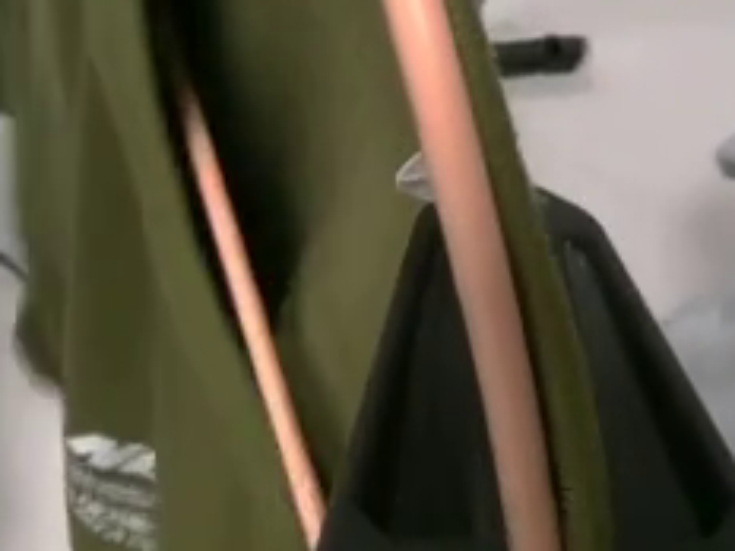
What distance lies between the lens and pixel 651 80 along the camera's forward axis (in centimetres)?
132.4

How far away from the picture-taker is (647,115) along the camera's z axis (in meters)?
1.31

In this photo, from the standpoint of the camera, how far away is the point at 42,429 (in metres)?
0.81

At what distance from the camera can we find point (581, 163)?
1.27 m

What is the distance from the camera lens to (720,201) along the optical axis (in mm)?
1305

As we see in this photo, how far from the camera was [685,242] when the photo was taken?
1279mm

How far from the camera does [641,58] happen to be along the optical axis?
1330mm
